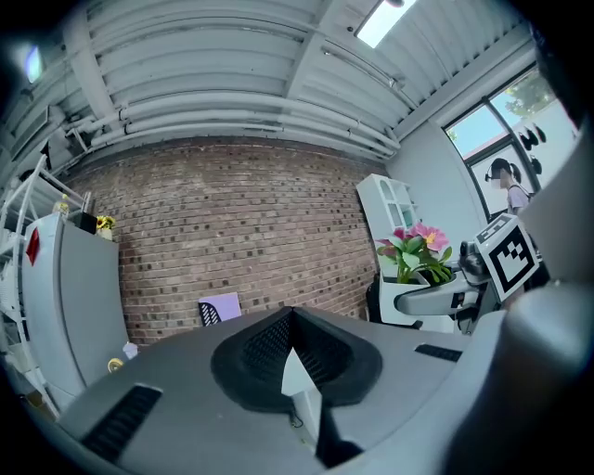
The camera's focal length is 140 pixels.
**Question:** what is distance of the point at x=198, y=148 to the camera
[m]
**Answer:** It's 1.019 meters away.

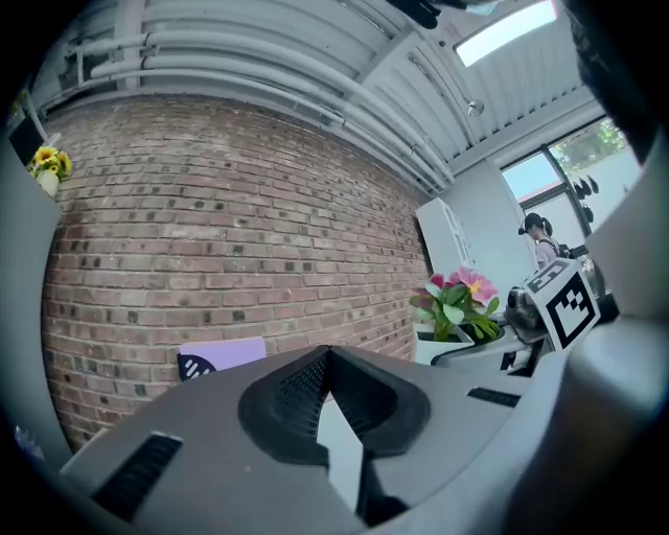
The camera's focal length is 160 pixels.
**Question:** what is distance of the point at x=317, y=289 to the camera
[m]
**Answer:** It's 0.669 meters away.

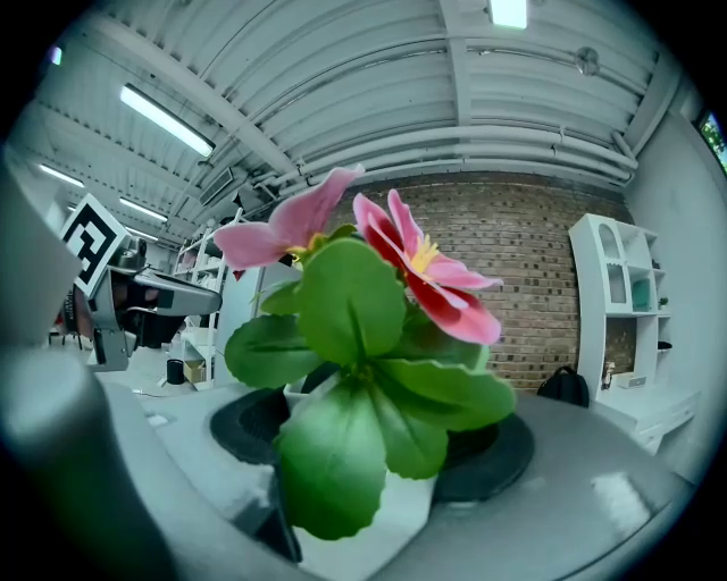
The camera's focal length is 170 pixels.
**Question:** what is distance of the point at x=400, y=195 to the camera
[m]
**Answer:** It's 1.496 meters away.

